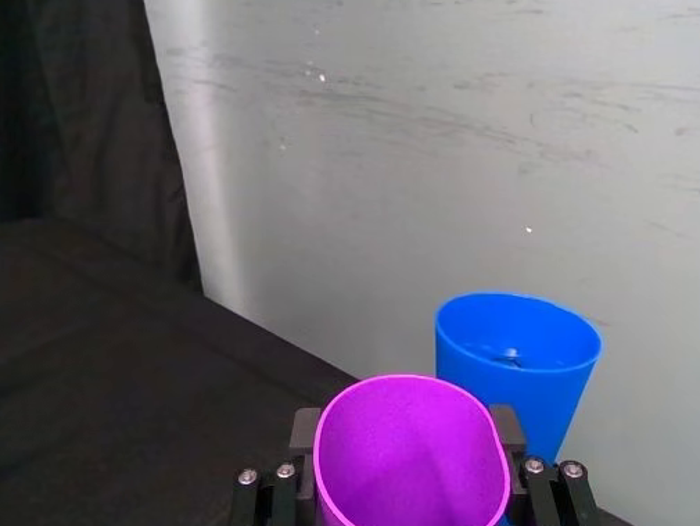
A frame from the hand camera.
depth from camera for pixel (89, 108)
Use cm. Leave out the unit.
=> 80.8
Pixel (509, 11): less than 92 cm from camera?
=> yes
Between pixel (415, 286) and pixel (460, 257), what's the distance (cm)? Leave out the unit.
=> 9.6
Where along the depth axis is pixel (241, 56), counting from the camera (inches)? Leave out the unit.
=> 32.6
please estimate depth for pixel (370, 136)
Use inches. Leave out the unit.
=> 28.7
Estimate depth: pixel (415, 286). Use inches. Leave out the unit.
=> 30.6
